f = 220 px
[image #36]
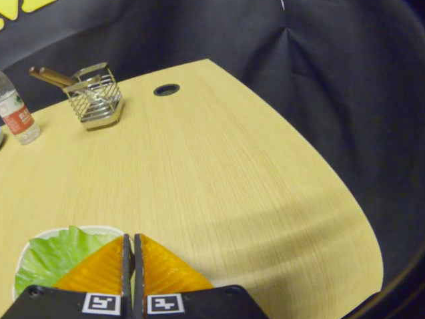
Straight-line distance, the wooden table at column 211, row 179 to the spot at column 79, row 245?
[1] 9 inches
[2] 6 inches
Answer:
2
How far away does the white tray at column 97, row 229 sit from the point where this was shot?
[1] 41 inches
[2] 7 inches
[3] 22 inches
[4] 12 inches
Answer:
2
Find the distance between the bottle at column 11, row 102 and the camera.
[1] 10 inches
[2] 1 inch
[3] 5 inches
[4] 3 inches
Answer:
1
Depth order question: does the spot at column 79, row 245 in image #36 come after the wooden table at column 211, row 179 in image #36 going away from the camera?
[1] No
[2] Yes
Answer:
1
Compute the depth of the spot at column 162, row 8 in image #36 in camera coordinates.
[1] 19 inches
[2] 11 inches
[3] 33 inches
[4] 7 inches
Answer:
1
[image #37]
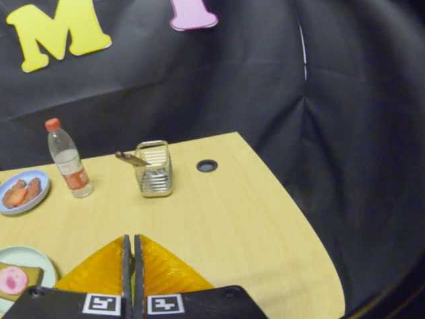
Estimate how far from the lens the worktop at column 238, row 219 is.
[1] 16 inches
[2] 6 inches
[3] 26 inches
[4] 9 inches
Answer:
1
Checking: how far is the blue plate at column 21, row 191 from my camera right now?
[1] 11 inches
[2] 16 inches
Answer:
2
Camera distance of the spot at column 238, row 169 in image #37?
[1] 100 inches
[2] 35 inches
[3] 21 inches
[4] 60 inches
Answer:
3
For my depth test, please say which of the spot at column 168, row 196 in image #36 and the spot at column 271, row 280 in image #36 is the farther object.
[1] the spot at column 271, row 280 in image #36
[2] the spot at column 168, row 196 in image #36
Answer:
2
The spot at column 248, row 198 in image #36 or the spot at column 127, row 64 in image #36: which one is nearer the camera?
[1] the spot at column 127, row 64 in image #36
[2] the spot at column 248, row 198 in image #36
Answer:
2
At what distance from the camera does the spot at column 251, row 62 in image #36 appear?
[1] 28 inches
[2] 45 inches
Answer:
1
